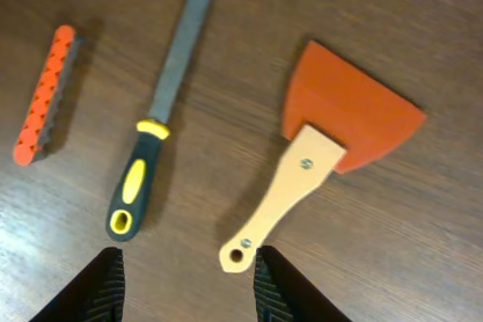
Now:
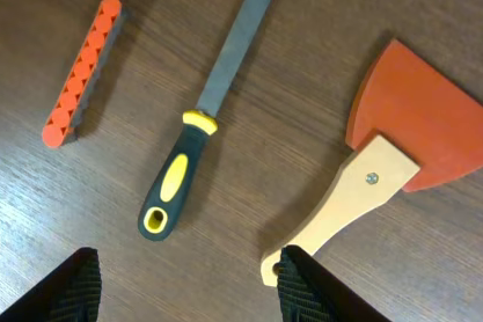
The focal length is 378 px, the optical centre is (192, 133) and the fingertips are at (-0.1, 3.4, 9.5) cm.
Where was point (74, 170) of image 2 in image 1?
[46, 185]
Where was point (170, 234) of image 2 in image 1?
[137, 234]
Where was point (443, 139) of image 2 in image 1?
[362, 123]
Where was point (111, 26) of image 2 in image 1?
[67, 51]
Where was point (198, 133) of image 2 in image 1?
[152, 139]
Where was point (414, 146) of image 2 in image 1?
[338, 132]
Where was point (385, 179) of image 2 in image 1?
[318, 164]
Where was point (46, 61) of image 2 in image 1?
[14, 89]
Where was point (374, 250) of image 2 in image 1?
[320, 230]
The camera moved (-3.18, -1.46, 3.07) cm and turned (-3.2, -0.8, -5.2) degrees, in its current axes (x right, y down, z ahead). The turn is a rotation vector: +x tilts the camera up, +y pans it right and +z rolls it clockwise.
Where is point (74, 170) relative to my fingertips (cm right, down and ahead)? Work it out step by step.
Match in image 1: (46, 185)
Lens distortion: small
Corrected for the turn = (46, 185) rotated by (3.2, 0.8, 5.2) degrees = (50, 150)
Disparity in x = 50 - 74 = -24 px
Pixels from centre = 50 - 192 = -142 px
Depth = (focal length × move right - pixels from centre × move ahead) / disparity = (378 × (-3.18) - (-142) × 3.07) / (-24) = (-1202.04 - (-435.94)) / (-24) = -766.1 / (-24) = 31.9 cm
Right of the camera = (x - centre x) × depth / focal length = (74 - 192) × 31.9 / 378 = -10.0 cm
Down from the camera = (y - centre y) × depth / focal length = (170 - 133) × 31.9 / 378 = 3.1 cm
Offset = (right, down, depth) - fingertips = (-10.0, 3.1, 31.9) - (-0.1, 3.4, 9.5) = (-9.9, -0.3, 22.4) cm
If I closed now, would that point be between the fingertips? no
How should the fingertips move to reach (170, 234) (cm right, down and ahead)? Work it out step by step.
Match in image 1: (137, 234)
Lens distortion: small
Corrected for the turn = (137, 234) rotated by (3.2, 0.8, 5.2) degrees = (135, 206)
Disparity in x = 135 - 170 = -35 px
Pixels from centre = 135 - 192 = -57 px
Depth = (focal length × move right - pixels from centre × move ahead) / disparity = (378 × (-3.18) - (-57) × 3.07) / (-35) = (-1202.04 - (-174.99)) / (-35) = -1027.05 / (-35) = 29.3 cm
Right of the camera = (x - centre x) × depth / focal length = (170 - 192) × 29.3 / 378 = -1.7 cm
Down from the camera = (y - centre y) × depth / focal length = (234 - 133) × 29.3 / 378 = 7.8 cm
Offset = (right, down, depth) - fingertips = (-1.7, 7.8, 29.3) - (-0.1, 3.4, 9.5) = (-1.6, 4.4, 19.8) cm
If I closed now, would that point be between the fingertips? no
